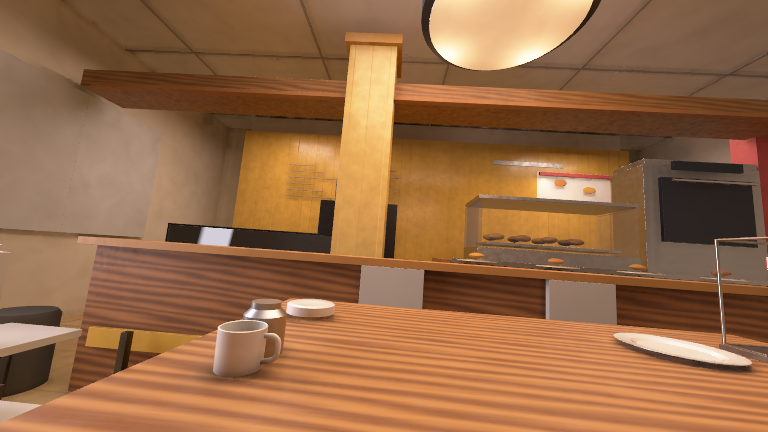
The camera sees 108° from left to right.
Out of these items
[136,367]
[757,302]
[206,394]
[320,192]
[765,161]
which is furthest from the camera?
[320,192]

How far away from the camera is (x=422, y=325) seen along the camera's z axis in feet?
3.466

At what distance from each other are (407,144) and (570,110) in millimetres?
2858

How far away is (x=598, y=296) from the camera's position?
171.8 cm

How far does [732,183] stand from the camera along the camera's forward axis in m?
2.994

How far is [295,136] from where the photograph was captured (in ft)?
17.806

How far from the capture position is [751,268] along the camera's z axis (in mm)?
3010

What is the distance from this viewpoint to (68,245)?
3415mm

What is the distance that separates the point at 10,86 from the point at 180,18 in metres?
1.747

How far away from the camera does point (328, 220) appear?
10.684 ft

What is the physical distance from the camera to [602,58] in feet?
11.356

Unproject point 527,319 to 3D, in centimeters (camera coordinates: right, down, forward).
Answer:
(67.1, 48.4, 131.5)

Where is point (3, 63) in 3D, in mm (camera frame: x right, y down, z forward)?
(-3671, -1471, 2713)

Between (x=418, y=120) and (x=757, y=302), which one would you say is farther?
(x=418, y=120)

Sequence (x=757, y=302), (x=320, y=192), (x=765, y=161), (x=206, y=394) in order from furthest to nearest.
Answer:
(x=320, y=192) → (x=765, y=161) → (x=757, y=302) → (x=206, y=394)

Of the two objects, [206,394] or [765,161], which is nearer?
[206,394]

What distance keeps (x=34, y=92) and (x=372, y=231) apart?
3.860m

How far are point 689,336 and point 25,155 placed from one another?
5434 millimetres

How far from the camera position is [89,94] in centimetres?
353.1

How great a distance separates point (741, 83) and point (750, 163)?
136.3 centimetres

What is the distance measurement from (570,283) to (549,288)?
0.133m

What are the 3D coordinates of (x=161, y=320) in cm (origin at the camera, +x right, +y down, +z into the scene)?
(-147.3, 69.2, 186.1)
